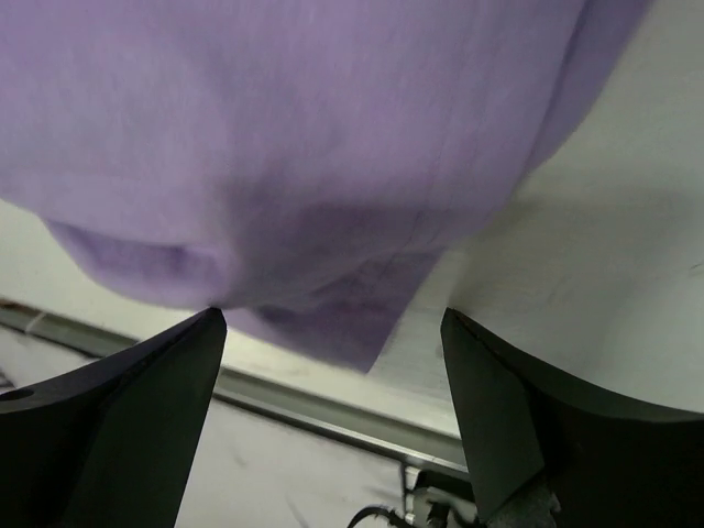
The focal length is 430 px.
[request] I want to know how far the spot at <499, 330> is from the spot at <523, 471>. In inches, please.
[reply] Approx. 2.6 inches
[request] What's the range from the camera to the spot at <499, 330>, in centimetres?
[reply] Approx. 14.2 centimetres
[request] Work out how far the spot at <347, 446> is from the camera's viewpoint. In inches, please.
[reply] Approx. 8.8 inches
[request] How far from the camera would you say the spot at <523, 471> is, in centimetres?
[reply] Approx. 8.2 centimetres
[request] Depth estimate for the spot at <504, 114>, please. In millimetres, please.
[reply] Approx. 97 millimetres
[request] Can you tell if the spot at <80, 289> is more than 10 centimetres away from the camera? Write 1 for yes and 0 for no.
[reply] 1
